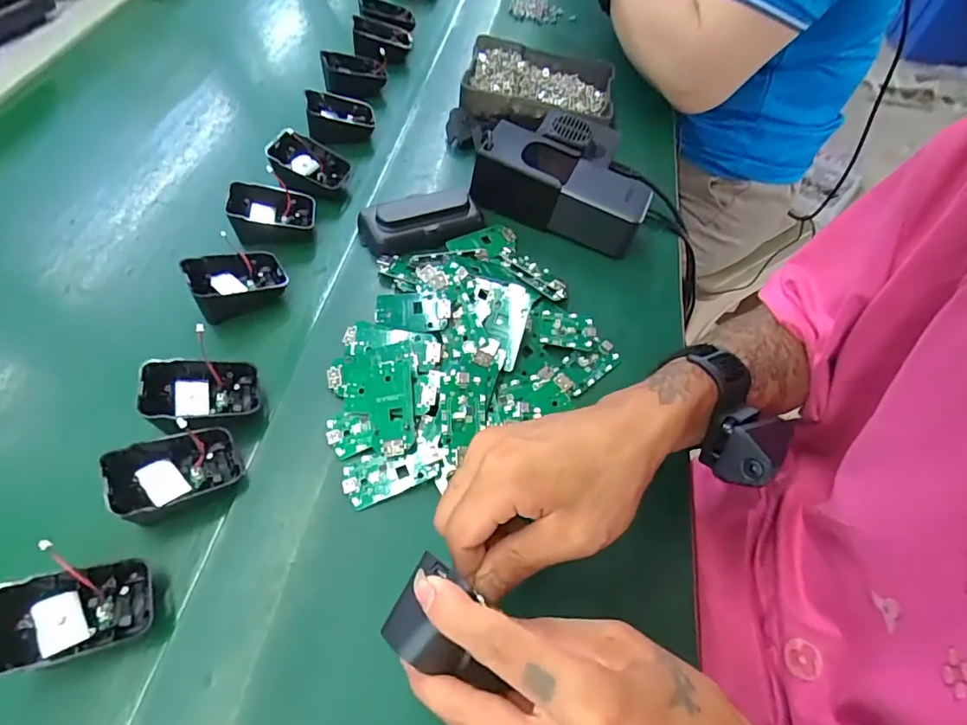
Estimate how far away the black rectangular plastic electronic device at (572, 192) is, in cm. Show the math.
Opposite edges: (479, 143), (649, 207)
Physical size ≈ 16.7 cm
Size in pixels = sqrt((649 - 479)^2 + (207 - 143)^2) = 182 px
Focal length ≈ 520 px
Distance = focal length * physical size / size in pixels = 520 * 16.7 / 182 = 47.7 cm
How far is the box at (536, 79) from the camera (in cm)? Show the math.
Opposite edges: (462, 77), (614, 111)
Physical size ≈ 17.0 cm
Size in pixels = sqrt((614 - 462)^2 + (111 - 77)^2) = 156 px
Distance = focal length * physical size / size in pixels = 520 * 17.0 / 156 = 56.7 cm
